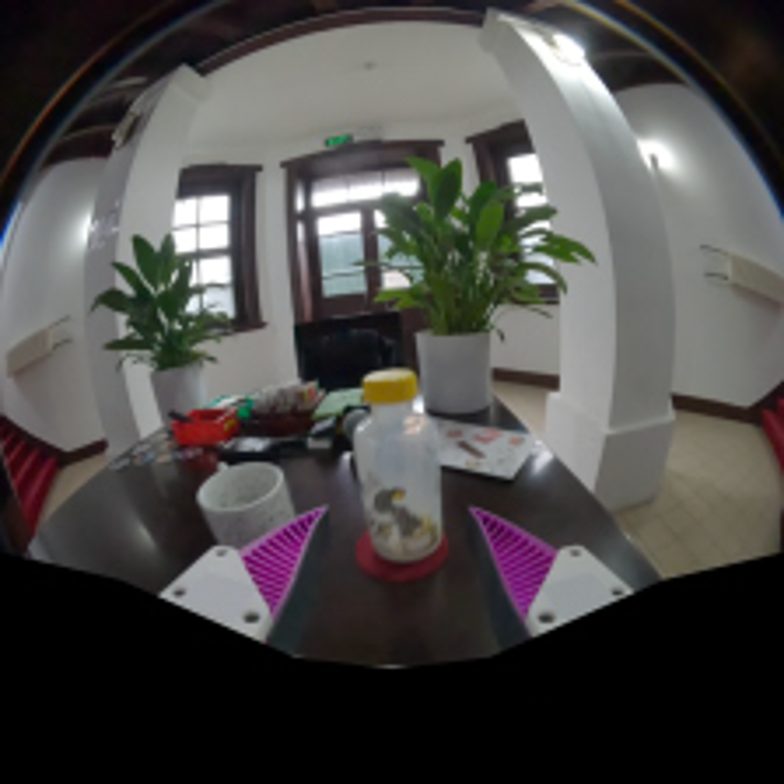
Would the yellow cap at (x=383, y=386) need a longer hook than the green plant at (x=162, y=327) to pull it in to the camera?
No.
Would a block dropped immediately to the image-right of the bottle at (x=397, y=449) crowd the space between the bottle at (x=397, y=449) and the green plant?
No.
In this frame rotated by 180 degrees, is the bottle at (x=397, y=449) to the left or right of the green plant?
Left.
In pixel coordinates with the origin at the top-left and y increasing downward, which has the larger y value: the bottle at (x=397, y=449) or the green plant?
The bottle.
